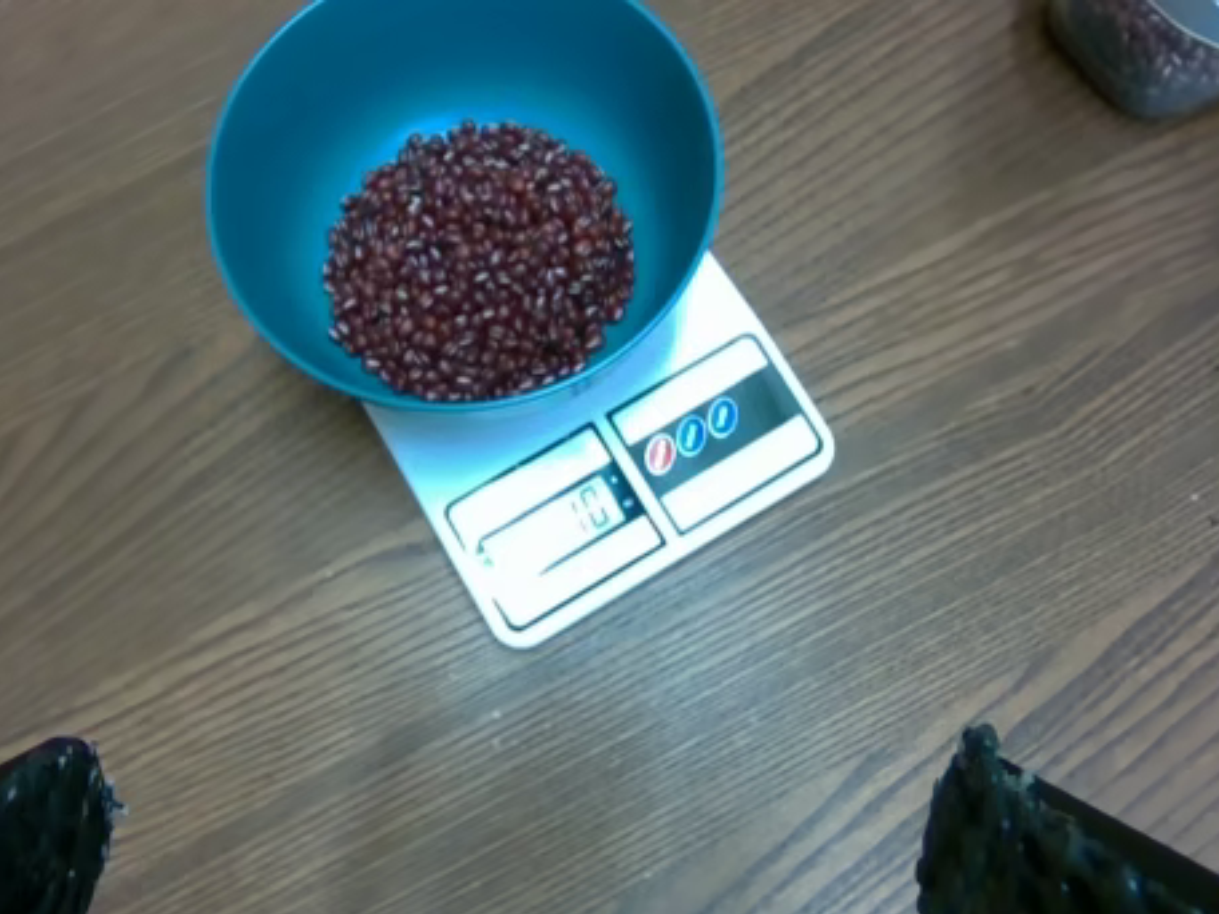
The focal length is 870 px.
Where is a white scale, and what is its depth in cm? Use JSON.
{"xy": [576, 485], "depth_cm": 33.6}
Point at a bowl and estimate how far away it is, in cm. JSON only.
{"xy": [375, 70], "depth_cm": 32.7}
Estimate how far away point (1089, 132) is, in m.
0.381
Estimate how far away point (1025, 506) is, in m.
0.342
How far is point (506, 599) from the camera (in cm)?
32.9
